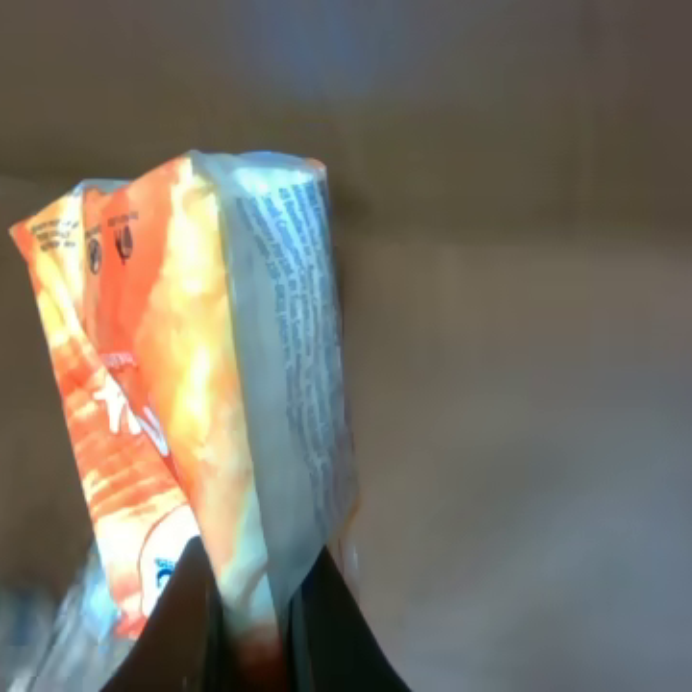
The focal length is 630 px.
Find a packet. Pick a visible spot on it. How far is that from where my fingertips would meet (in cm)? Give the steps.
Where the fingertips would meet: pixel (275, 572), depth ≈ 9.5 cm
Packet: pixel (177, 258), depth ≈ 7.1 cm
Forward = object depth − fingertip depth = 7.1 − 9.5 = -2.4 cm
Right of the fingertips ≈ -1.1 cm
Down from the fingertips ≈ -4.4 cm
Distance = √(forward² + right² + down²) = √((-2.4)² + (-1.1)² + (-4.4)²) = 5.1 cm
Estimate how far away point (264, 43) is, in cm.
36.5
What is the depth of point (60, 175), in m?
0.646
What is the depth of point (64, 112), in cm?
52.6
